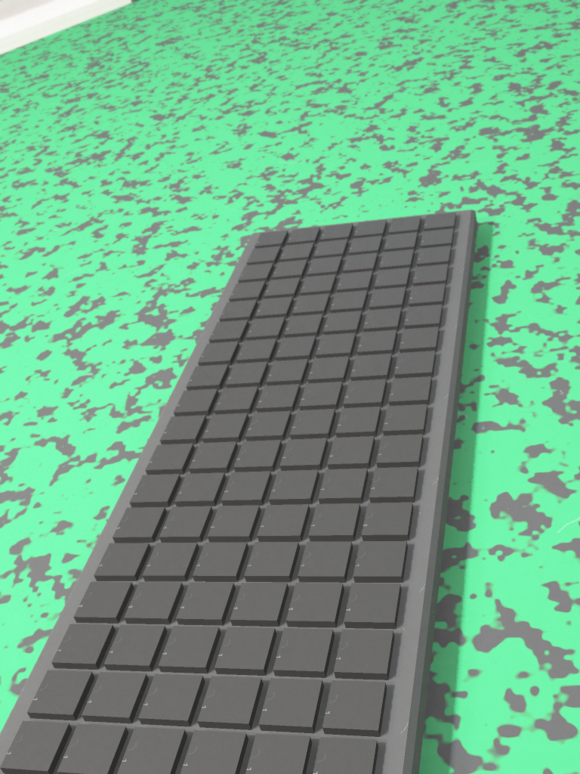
What depth would a depth sensor at the camera report for the keyboard located at column 275, row 527? No need to be exact. Tell me briefly.
13 in or so.
Which object, the point at column 424, row 196 or the point at column 575, row 758, has more distance to the camera? Answer in a sentence.
The point at column 424, row 196 is the more distant one.
Estimate the distance from the camera to the point at column 416, row 275. No need to be exact. Tell me briefly.
Maybe 18 in.
